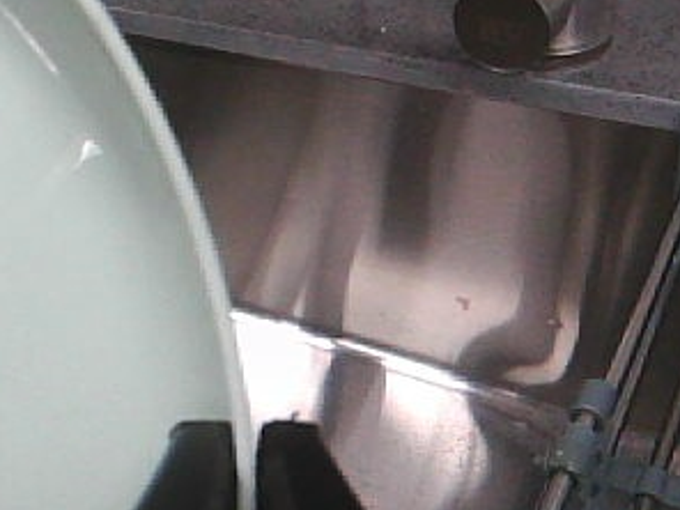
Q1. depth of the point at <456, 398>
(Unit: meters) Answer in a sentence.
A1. The point at <456, 398> lies at roughly 0.643 meters from the camera.

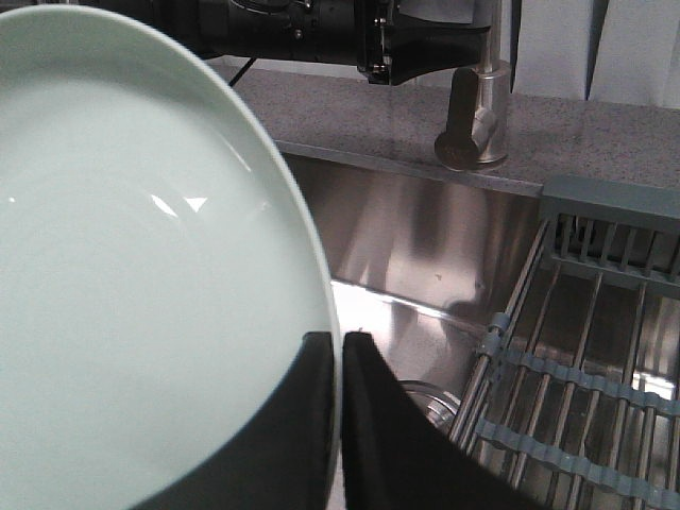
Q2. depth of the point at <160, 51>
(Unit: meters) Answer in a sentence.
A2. The point at <160, 51> lies at roughly 0.138 meters from the camera.

